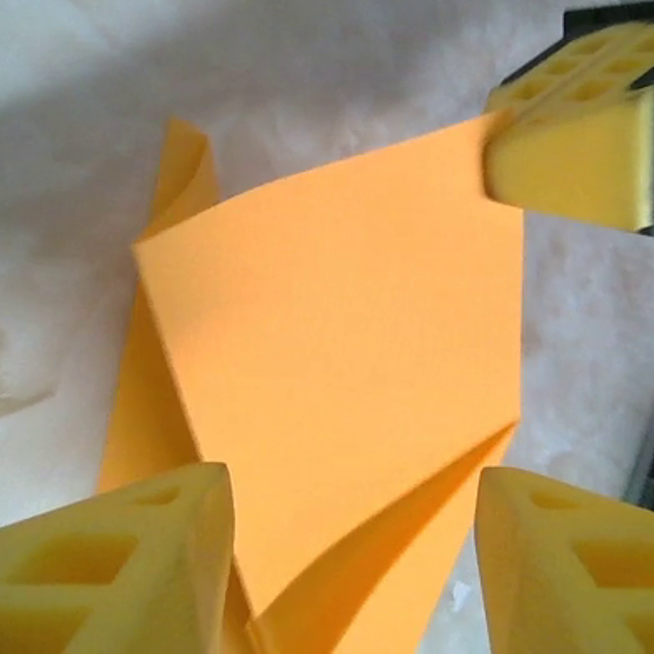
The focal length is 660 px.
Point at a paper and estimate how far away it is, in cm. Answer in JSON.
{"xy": [336, 307], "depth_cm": 14.7}
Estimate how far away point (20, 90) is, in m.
0.15
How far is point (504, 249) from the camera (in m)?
0.17
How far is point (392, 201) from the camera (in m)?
0.15
